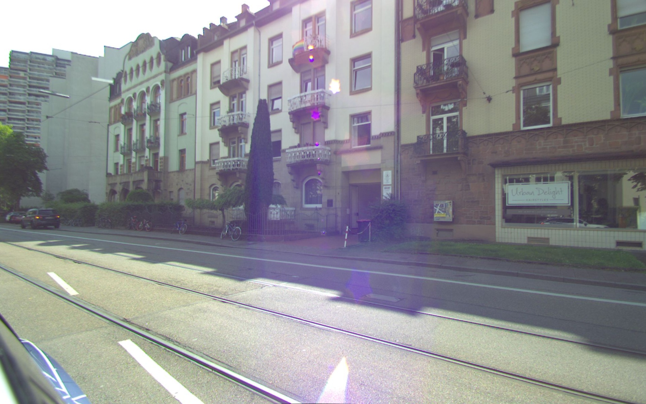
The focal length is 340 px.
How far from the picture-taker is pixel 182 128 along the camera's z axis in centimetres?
3342

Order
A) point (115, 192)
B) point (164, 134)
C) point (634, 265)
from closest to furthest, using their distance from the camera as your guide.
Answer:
point (634, 265), point (164, 134), point (115, 192)

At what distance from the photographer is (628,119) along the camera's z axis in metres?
13.0

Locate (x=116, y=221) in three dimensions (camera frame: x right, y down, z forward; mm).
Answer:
(-16040, 1551, 26752)

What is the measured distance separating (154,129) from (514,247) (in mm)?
34846

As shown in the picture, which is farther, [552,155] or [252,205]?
[252,205]

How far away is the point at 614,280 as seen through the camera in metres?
8.10

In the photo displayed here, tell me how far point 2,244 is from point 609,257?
23178 mm

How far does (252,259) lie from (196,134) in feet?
74.9

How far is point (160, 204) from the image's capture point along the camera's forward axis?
28.1 metres

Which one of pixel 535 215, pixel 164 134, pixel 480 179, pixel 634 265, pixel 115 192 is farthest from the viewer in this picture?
pixel 115 192

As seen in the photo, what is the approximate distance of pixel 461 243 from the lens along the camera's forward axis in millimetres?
14405

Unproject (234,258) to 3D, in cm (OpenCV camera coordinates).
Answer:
(-282, 189, 1128)

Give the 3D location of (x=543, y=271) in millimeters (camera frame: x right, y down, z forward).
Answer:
(6101, 1840, 9061)

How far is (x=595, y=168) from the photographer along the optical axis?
13570 millimetres

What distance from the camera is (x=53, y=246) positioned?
1470cm

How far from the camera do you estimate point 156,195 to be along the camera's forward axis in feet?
112

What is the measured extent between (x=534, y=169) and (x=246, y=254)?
12941 mm

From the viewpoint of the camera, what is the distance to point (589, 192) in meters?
16.8

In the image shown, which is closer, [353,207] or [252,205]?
[252,205]

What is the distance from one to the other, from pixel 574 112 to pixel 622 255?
6577 millimetres

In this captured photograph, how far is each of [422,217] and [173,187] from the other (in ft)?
82.5

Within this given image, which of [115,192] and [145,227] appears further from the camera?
[115,192]
